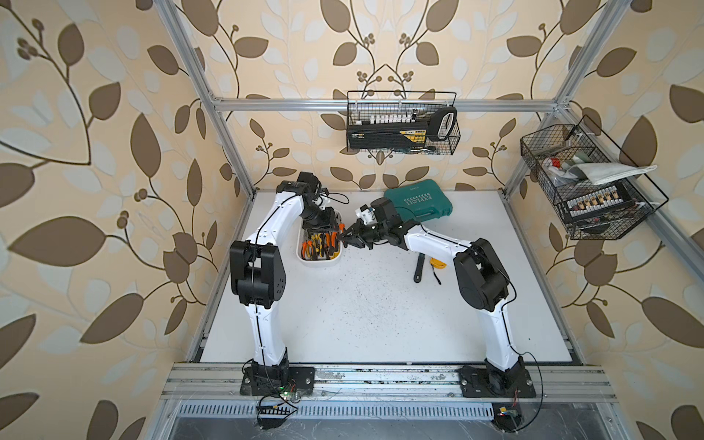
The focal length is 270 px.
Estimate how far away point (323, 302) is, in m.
0.909
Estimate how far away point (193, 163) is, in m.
0.876
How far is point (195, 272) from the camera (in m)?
0.886
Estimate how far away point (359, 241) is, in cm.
84.1
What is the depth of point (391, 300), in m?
0.911
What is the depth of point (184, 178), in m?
0.834
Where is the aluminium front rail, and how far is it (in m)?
(183, 382), 0.766 m
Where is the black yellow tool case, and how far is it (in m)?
(362, 136), 0.848 m
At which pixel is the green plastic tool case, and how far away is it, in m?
(423, 200), 1.132 m
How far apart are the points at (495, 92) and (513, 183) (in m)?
0.451
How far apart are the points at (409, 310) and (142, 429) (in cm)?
77.1
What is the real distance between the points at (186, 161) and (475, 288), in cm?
89.2
